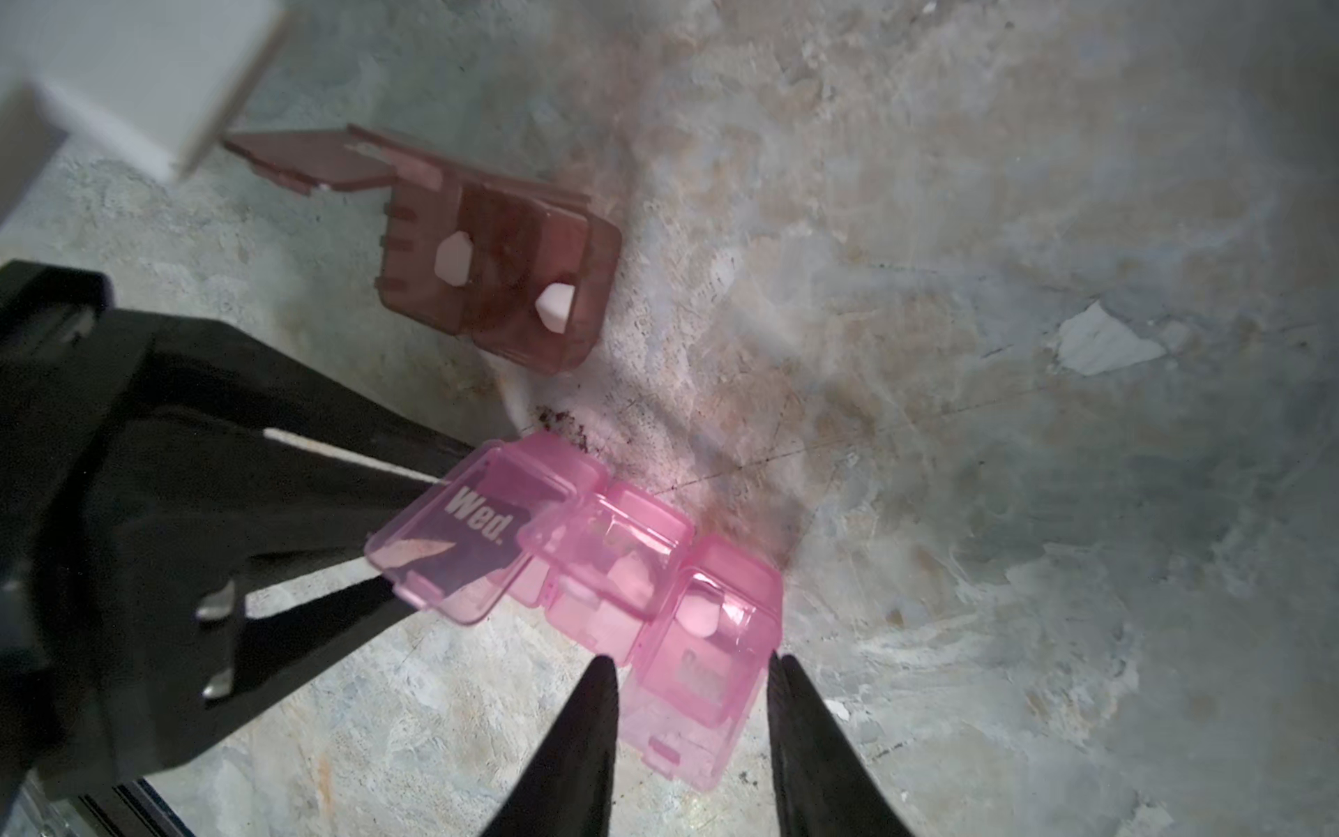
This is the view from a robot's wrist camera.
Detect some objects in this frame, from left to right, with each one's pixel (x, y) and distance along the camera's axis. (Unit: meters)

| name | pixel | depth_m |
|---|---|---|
| white pill | [453, 257] | 0.117 |
| brown pill box | [524, 270] | 0.130 |
| white pill | [554, 305] | 0.127 |

